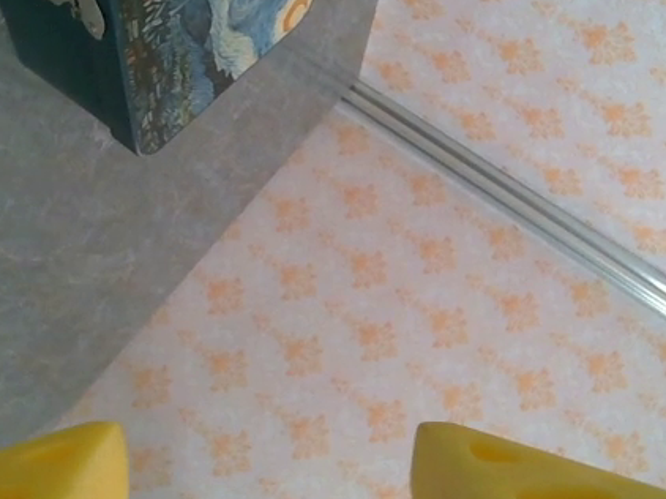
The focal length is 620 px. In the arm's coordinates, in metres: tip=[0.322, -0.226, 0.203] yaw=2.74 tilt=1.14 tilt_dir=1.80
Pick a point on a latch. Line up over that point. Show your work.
Latch: at (87, 7)
Where the gripper would land: left of the picture
Error right in the picture ≈ 0.067 m
Error up in the picture ≈ -0.066 m
Picture right, in the arm's axes = (cos(yaw), sin(yaw)) = (cos(2.74), sin(2.74)) = (-0.920, 0.391)
Picture up, in the arm's axes = (-sin(yaw), cos(yaw)) = (-0.391, -0.920)
Move = error right × picture right + error up × picture up = 0.067 × (-0.920, 0.391) + (-0.066) × (-0.391, -0.920) = (-0.036, 0.087) m
Goal = tip + move = (0.322, -0.226) + (-0.036, 0.087) = (0.286, -0.139) m
Length of the move = √((-0.036)² + 0.087²) = 0.094 m
Lined up already (within 0.02 m)? 0.094 ≥ 0.02, so no
